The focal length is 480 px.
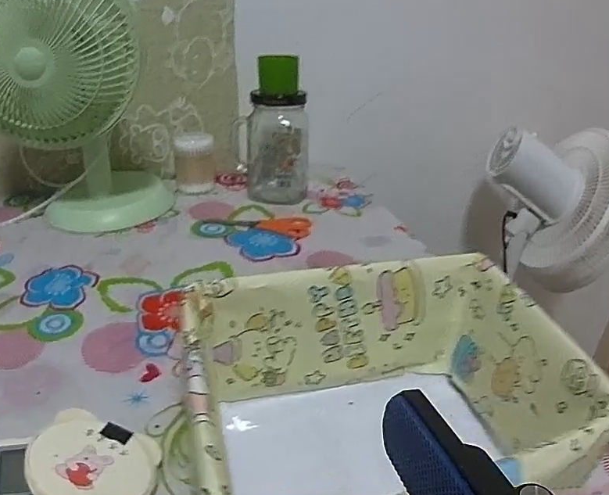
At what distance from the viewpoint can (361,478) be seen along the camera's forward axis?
252 millimetres

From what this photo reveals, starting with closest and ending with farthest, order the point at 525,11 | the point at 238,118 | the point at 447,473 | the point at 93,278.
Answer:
1. the point at 447,473
2. the point at 93,278
3. the point at 238,118
4. the point at 525,11

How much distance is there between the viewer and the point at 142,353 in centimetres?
34.2

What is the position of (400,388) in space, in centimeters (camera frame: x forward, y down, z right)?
(31.2, 9.3, 6.8)

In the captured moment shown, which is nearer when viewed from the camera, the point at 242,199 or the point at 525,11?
the point at 242,199

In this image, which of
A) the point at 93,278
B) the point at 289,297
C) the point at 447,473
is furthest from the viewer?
the point at 93,278

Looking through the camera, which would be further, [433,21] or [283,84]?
[433,21]

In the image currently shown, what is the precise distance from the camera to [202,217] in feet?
1.871

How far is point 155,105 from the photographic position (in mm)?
649

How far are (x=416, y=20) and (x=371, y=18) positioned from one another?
80 millimetres

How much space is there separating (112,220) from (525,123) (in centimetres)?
76.6

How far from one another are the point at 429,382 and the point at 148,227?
36.7cm

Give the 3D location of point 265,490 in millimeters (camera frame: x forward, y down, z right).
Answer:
(240, 132, -16)

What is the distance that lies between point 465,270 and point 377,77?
1.677 ft

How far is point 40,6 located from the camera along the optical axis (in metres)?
0.371

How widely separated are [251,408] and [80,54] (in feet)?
1.171

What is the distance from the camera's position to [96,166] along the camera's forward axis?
1.803ft

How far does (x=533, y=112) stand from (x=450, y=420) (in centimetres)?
75.5

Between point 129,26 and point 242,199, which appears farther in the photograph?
point 242,199

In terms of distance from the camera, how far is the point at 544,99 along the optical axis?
2.756 feet

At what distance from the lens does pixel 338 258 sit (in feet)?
1.622

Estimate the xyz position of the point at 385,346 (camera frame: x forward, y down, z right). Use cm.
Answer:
(30.0, 6.1, 5.3)

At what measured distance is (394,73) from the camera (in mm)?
734
